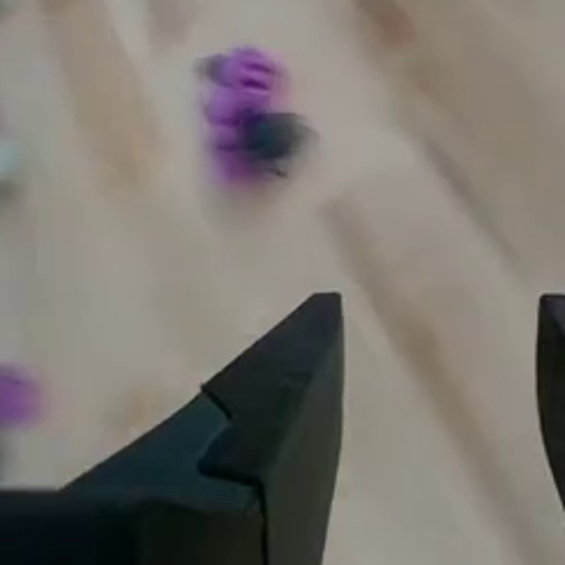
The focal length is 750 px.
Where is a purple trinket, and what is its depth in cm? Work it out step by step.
Pixel: (245, 111)
Edge pixels: (206, 118), (280, 111)
Span in the image = sqrt((280 - 206)^2 + (118 - 111)^2) = 74 px
True span ≈ 2.8 cm
Depth = focal length * true span / span in the image = 750 * 2.8 / 74 = 28.4 cm
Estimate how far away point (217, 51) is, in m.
0.321
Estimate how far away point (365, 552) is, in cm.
21.3
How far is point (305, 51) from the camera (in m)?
0.293
